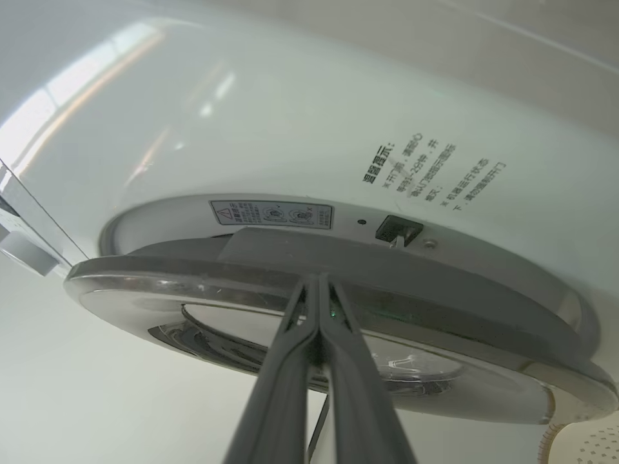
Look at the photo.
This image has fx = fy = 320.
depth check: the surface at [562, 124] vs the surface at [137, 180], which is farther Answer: The surface at [137, 180].
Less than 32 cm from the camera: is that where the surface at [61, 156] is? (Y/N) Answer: Y.
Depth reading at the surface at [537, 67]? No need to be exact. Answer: 8 cm.
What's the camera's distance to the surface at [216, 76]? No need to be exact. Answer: 10 cm.
